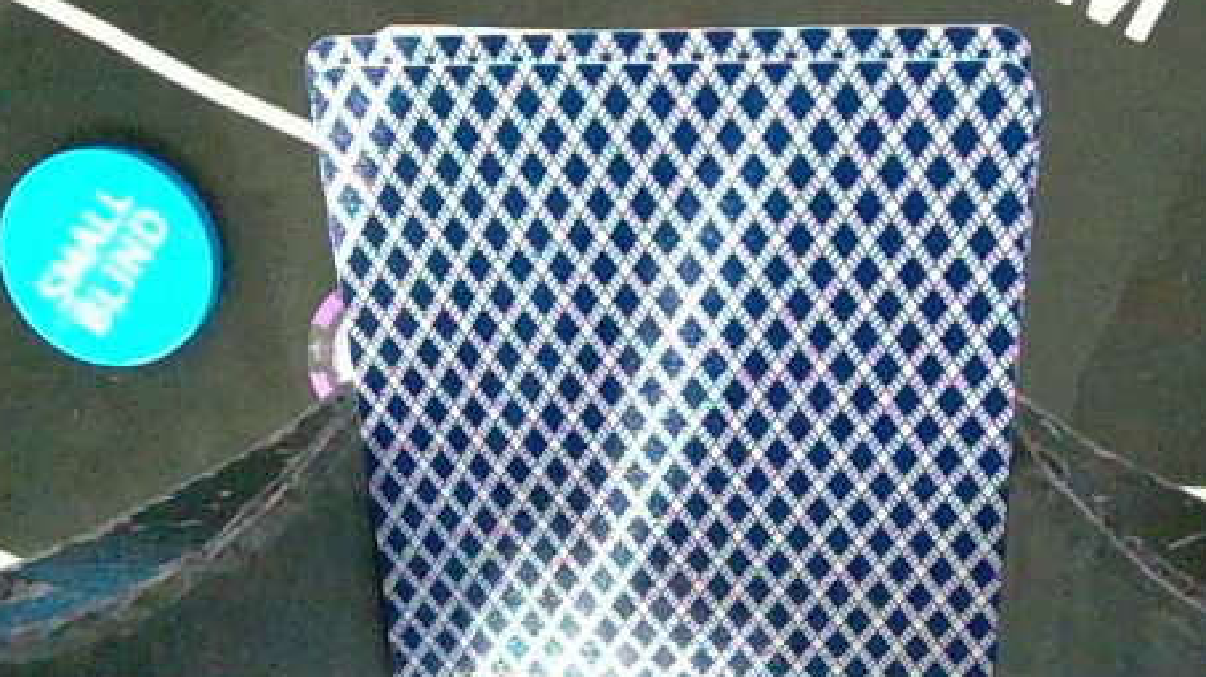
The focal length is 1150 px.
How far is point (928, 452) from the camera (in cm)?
10.7
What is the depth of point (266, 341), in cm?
26.2
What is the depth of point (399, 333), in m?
0.11
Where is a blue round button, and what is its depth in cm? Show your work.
Position in the image: (110, 258)
Edge pixels: (108, 147), (108, 365)
Apparent size = 365 - 147 = 218 px
Physical size ≈ 5.0 cm
Depth = focal length × physical size / apparent size = 1150 × 5.0 / 218 = 26.4 cm
